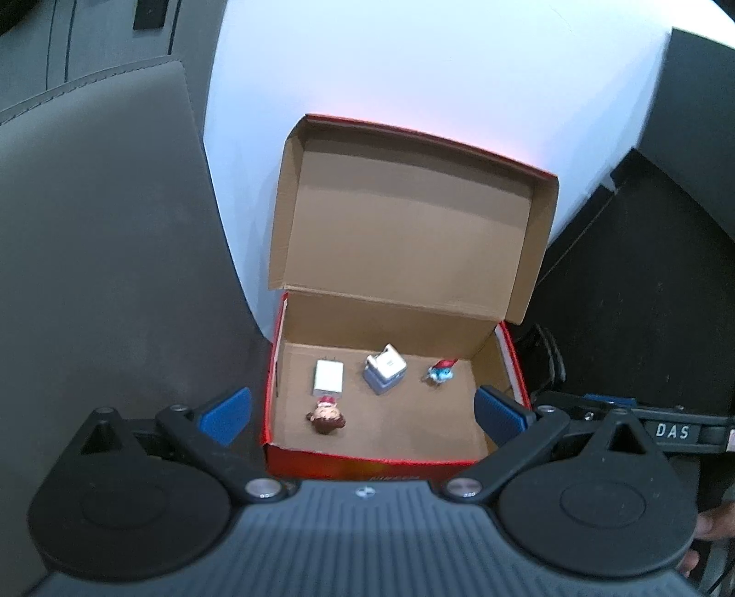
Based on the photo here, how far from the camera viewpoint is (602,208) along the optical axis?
41.2 cm

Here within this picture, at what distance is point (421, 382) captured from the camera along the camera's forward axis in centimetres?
50.8

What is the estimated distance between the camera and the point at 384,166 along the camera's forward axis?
392mm

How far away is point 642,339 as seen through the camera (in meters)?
0.32

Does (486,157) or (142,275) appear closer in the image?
(142,275)

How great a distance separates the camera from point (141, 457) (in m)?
0.06

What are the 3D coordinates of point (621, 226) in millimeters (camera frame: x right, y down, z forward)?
(370, -115, 379)

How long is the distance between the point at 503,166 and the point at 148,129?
0.40 metres

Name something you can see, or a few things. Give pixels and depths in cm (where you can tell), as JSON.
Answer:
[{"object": "open red cardboard box", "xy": [395, 455]}, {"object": "white-and-lilac block", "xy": [385, 368], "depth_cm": 45.7}, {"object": "red hat", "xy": [445, 363], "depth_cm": 47.2}, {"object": "white wall", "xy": [413, 69], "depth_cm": 32.6}, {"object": "white charger", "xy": [327, 377], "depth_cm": 45.7}, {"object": "grey padded seat", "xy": [105, 239], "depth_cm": 15.5}]

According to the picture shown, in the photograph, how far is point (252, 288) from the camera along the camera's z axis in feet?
1.80

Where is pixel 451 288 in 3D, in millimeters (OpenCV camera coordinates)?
(118, -24, 452)

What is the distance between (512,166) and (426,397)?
0.35 metres

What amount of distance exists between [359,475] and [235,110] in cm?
46.2

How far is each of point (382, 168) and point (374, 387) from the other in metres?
0.30

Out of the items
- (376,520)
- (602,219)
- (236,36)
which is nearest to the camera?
(376,520)

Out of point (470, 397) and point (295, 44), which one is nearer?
point (295, 44)

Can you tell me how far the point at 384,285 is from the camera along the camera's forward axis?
1.447 feet

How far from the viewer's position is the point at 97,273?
14.9 cm
